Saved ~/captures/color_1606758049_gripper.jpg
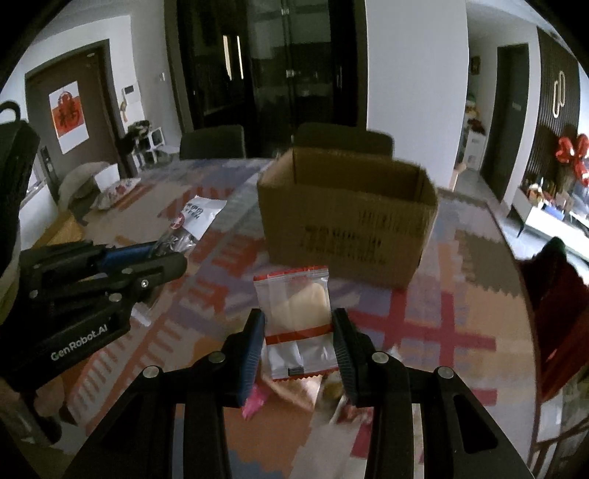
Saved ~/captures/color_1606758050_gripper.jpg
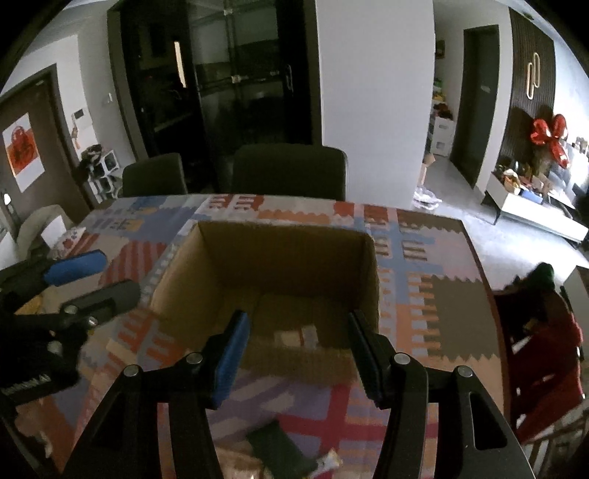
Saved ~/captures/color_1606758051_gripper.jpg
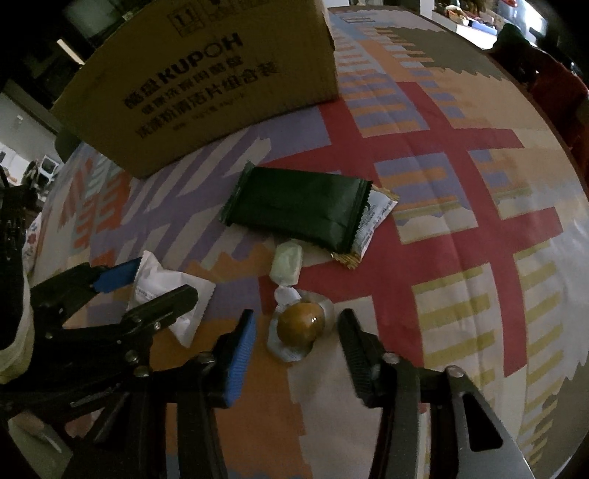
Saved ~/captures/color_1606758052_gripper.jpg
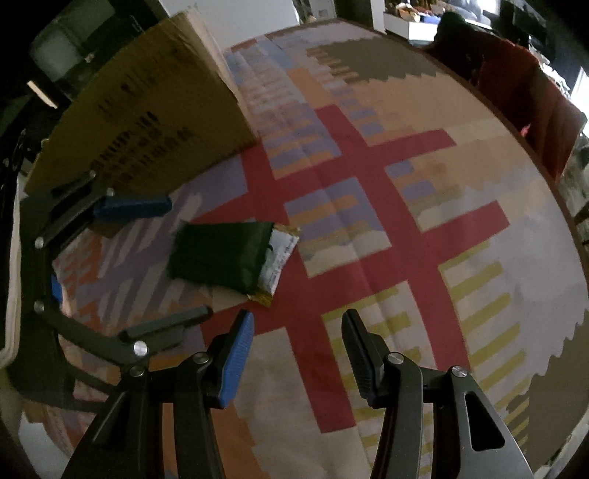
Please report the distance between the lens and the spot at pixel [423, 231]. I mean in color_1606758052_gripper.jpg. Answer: The distance from the camera to the spot at pixel [423, 231] is 14.2 centimetres.
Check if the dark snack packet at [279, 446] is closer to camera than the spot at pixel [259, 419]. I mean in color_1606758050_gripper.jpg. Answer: Yes
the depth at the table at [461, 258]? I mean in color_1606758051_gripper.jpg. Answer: The camera sees the table at [461, 258] at a depth of 11.5 centimetres.
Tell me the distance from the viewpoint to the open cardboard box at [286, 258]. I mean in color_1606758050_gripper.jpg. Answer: The camera sees the open cardboard box at [286, 258] at a depth of 30.6 centimetres.
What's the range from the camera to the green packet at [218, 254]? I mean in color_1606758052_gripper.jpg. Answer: The photo places the green packet at [218, 254] at a depth of 15.6 centimetres.
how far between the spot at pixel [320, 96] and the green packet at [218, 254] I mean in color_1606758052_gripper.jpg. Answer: The direct distance between the spot at pixel [320, 96] and the green packet at [218, 254] works out to 20.0 centimetres.
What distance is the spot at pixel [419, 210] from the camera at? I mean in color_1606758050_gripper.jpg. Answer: In camera coordinates, the spot at pixel [419, 210] has a depth of 140.8 centimetres.
